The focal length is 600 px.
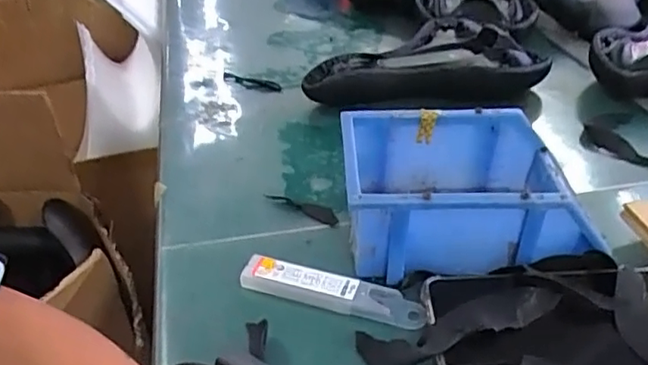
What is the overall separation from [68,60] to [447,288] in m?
0.897

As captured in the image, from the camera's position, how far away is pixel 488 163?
495mm

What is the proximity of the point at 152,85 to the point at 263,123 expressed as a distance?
1.428ft

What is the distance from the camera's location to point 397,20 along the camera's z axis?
0.874m

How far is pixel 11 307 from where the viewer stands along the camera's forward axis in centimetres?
27.2

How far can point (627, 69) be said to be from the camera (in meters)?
0.630

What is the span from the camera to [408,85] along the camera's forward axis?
2.150 feet

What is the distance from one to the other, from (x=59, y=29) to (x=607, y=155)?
0.926 metres

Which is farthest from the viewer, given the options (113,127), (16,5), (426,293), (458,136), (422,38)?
(16,5)

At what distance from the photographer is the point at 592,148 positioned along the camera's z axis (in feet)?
1.916

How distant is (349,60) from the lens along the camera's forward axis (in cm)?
64.3

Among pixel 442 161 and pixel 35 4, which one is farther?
pixel 35 4

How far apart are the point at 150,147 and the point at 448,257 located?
0.587 metres

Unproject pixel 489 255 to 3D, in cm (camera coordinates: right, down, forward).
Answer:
(11.6, 5.1, 42.4)

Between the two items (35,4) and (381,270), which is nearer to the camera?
(381,270)

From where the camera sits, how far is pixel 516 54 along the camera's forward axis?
0.640 m

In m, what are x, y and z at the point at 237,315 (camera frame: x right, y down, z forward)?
(-0.062, 0.095, 0.433)

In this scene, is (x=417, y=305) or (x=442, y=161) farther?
(x=442, y=161)

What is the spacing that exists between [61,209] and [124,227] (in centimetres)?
12.0

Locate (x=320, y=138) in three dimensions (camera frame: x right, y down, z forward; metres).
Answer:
(-0.003, -0.043, 0.597)

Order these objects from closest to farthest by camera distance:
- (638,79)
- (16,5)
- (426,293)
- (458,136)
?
(426,293)
(458,136)
(638,79)
(16,5)

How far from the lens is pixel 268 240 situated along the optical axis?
46.5cm

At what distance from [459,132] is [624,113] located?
10.71 inches
